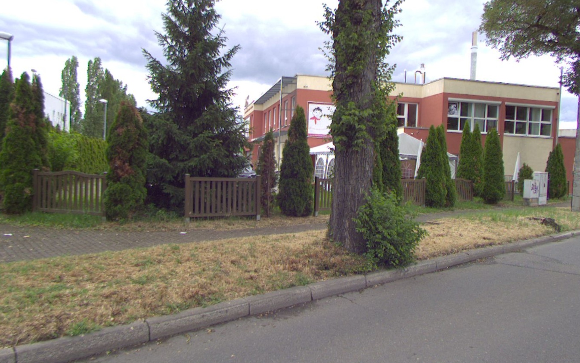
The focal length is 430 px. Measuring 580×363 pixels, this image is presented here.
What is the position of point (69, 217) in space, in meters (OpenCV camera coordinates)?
(-4.90, 0.76, 9.38)

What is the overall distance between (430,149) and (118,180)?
37.8 feet

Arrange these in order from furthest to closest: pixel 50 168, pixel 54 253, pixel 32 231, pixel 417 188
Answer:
pixel 417 188, pixel 50 168, pixel 32 231, pixel 54 253

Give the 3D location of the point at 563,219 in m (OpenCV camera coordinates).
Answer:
(8.20, 1.09, 13.06)

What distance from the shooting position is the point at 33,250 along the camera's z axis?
22.1 ft

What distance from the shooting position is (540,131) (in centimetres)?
2866

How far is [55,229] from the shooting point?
28.5ft

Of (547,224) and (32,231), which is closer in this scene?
(32,231)

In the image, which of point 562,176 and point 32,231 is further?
point 562,176

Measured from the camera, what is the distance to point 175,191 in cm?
1048

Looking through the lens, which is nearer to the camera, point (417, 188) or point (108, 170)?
point (108, 170)

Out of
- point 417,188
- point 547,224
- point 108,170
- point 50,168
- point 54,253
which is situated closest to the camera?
point 54,253

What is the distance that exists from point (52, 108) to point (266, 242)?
224 ft

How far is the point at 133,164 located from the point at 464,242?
7165 millimetres

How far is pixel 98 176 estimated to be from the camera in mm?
9646

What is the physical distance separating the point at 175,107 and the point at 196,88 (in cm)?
86

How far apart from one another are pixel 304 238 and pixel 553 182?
23.0 metres

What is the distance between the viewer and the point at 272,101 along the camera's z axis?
1372 inches

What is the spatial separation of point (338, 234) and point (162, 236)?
3611 mm

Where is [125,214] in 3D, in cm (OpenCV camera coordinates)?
(-362, 70, 929)

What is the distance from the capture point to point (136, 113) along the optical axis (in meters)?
11.3

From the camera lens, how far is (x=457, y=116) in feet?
106

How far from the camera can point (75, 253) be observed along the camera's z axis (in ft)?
21.5
